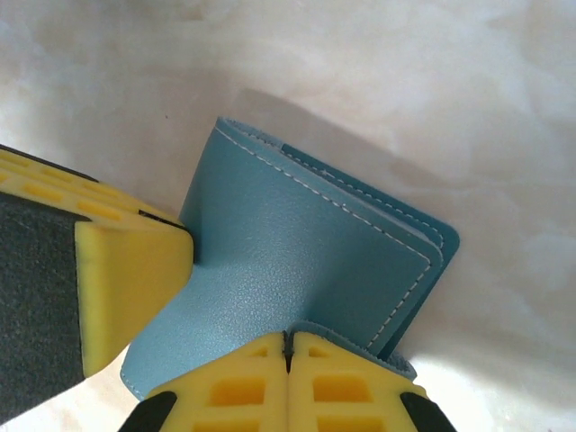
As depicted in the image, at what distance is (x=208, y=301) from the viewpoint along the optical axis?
0.109 meters

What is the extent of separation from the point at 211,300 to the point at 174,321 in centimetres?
1.8

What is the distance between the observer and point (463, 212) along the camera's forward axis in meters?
0.095

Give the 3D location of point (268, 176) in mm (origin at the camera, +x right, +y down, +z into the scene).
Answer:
(-5, -12, 96)

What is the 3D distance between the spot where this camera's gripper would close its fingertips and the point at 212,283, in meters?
0.032

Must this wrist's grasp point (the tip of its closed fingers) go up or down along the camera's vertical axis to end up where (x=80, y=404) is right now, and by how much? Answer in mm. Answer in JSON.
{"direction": "down", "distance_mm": 55}

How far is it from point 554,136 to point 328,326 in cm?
7.4

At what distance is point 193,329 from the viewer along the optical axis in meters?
0.112

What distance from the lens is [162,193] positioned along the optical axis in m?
0.135

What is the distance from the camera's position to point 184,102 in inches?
4.93

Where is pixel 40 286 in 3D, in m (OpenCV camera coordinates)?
(-0.048, 0.013, 0.067)

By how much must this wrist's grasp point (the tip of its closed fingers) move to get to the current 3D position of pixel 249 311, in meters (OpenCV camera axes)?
(-0.012, -0.008, 0.010)

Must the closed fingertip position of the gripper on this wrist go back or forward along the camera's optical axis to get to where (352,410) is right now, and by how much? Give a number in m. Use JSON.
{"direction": "back", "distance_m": 0.035}

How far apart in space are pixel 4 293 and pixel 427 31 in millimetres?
114

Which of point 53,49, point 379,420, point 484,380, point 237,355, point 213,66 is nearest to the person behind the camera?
point 379,420

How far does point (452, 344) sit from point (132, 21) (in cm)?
15.4

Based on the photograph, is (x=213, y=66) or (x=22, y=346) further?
(x=213, y=66)

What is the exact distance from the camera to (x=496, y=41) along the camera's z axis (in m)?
0.088

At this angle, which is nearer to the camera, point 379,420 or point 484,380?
point 379,420

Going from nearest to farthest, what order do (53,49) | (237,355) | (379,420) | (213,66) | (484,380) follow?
(379,420), (237,355), (484,380), (213,66), (53,49)

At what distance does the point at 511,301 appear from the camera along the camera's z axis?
9.4 cm

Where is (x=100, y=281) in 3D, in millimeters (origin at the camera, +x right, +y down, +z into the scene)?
(-39, 13, 73)

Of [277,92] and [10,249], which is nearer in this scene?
[10,249]

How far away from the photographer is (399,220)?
0.092m

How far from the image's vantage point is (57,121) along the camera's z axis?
152 millimetres

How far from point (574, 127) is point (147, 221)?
0.356ft

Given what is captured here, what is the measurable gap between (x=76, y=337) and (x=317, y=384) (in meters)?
0.051
